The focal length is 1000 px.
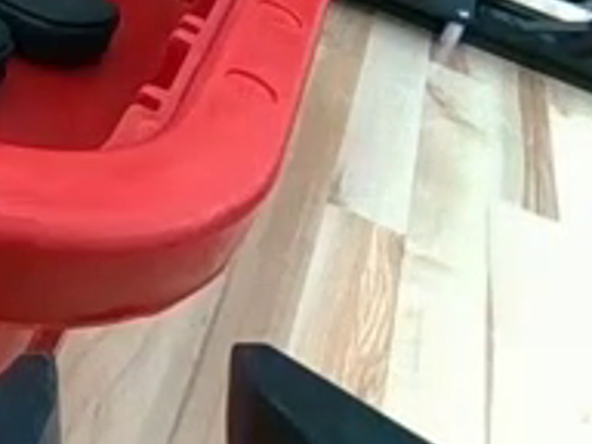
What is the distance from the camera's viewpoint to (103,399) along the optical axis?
0.374 metres

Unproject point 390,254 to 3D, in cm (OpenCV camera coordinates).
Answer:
(4.4, 1.6, 53.4)

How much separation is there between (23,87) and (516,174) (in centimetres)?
31.9

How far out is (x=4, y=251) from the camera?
0.115m

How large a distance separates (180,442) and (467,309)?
7.70 inches

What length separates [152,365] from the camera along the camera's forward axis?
1.310ft

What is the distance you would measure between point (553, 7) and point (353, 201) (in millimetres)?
381

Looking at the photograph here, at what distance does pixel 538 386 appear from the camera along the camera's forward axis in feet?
1.622

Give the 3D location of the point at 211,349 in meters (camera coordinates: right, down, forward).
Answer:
(-0.037, 0.053, 0.421)

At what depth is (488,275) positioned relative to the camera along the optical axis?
0.554m

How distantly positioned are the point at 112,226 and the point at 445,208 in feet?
1.585

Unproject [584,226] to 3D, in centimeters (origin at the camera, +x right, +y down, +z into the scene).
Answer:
(16.3, 0.3, 63.9)

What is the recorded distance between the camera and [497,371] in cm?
49.1

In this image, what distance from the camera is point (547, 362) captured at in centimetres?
51.3

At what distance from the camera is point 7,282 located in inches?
4.57

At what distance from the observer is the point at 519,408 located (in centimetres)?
47.6
